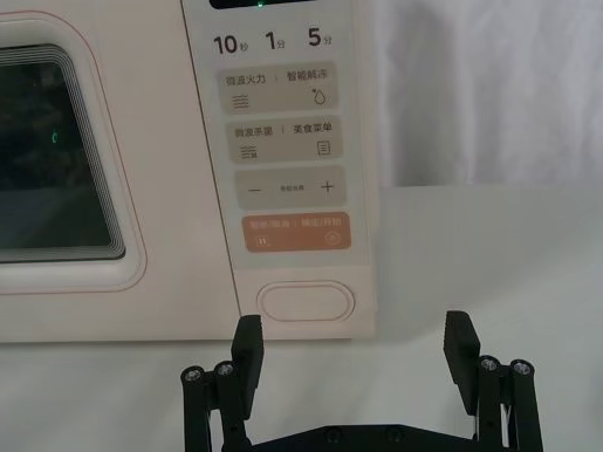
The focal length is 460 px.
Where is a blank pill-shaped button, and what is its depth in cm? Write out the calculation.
Pixel: (306, 303)
Opposite edges: (258, 303), (354, 300)
Size in pixels = sqrt((354 - 258)^2 + (303 - 300)^2) = 96 px
Actual size: about 5.7 cm
Distance from the camera = focal length * actual size / size in pixels = 460 * 5.7 / 96 = 27.3 cm
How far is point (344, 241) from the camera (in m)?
0.253
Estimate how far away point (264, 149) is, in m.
0.236
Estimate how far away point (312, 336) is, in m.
0.281
